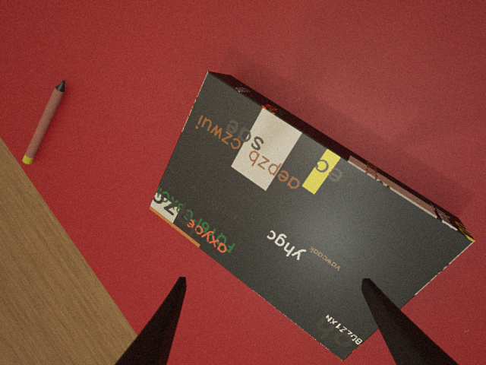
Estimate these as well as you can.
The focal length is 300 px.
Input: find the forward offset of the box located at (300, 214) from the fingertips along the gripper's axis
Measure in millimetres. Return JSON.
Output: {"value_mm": 64}
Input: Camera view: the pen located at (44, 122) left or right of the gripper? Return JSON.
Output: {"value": "left"}
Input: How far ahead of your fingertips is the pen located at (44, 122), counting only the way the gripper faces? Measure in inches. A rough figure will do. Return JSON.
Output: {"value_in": 7}
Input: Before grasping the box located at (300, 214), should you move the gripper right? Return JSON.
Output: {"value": true}
